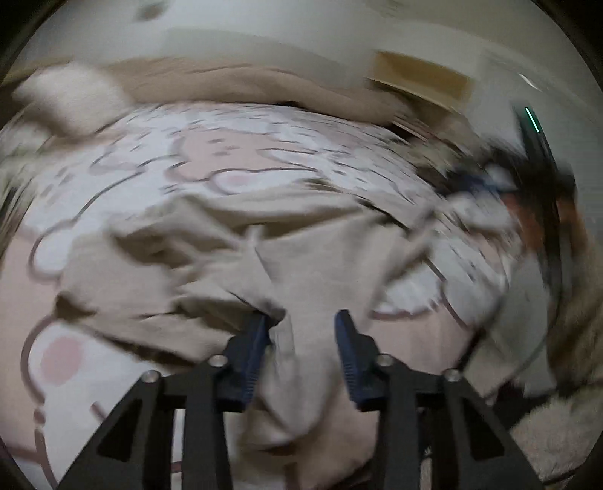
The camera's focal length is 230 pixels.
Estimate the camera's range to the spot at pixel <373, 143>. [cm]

Around 89.3cm.

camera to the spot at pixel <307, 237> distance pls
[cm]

Depth: 22.7cm.

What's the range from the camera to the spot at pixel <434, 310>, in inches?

9.3in, roughly.

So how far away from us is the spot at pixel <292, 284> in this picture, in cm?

Estimated at 19.4cm.

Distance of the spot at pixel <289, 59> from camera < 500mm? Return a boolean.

false

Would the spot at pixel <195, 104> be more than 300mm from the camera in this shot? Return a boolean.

true

